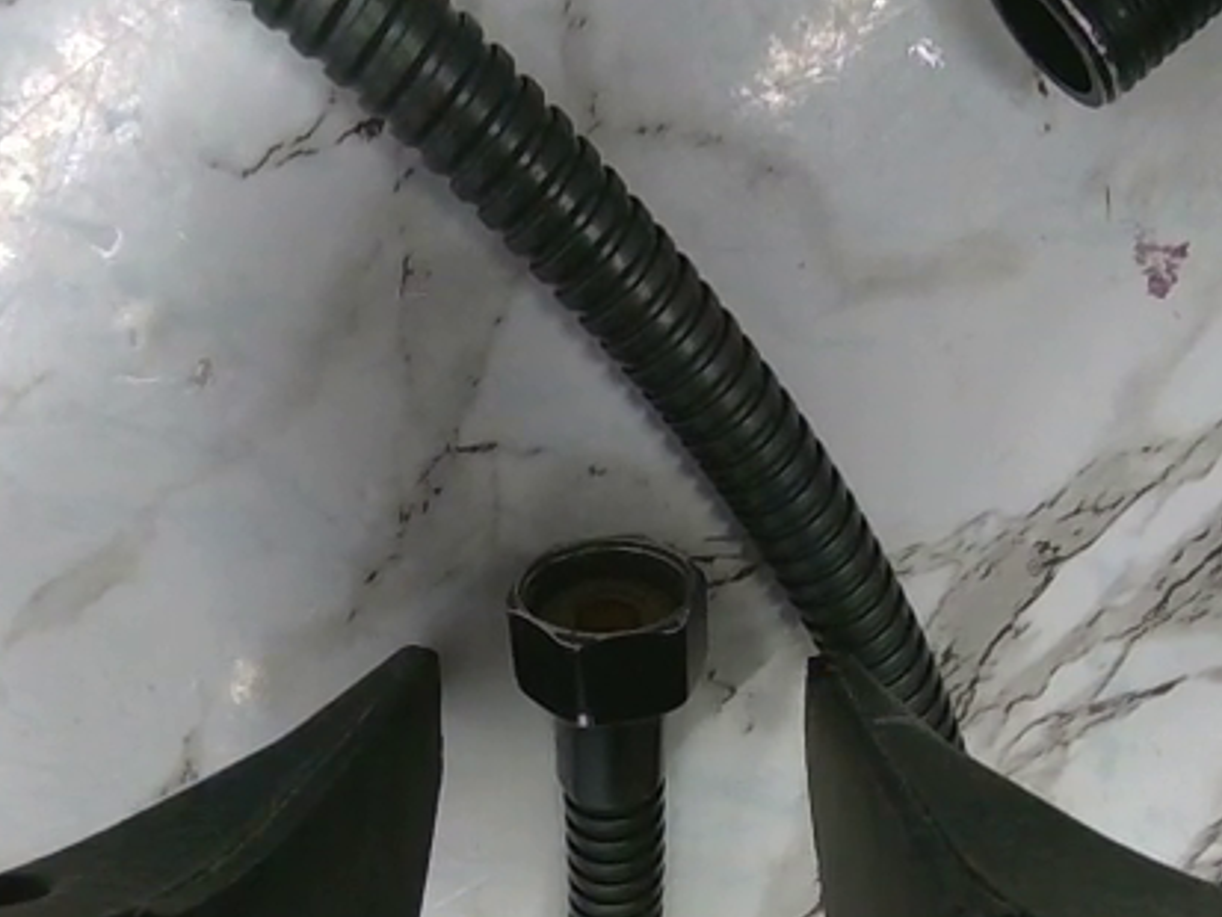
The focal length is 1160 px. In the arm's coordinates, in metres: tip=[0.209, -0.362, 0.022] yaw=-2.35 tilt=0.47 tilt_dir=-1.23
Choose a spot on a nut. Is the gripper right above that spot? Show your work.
Nut: pixel (602, 613)
Where the gripper would land: (624, 671)
Error right in the image: about -0.003 m
Error up in the image: about 0.010 m
Image right, in the arm's axes = (cos(yaw), sin(yaw)) = (cos(-2.35), sin(-2.35)) = (-0.703, -0.711)
Image up, in the arm's axes = (-sin(yaw), cos(yaw)) = (0.711, -0.703)
Move = error right * image right + error up * image up = -0.003 * (-0.703, -0.711) + 0.010 * (0.711, -0.703) = (0.009, -0.005) m
Goal = tip + move = (0.209, -0.362) + (0.009, -0.005) = (0.218, -0.367) m
Length of the move = sqrt(0.009^2 + (-0.005)^2) = 0.010 m
Lined up (within 0.02 m)? 0.010 < 0.02, so yes
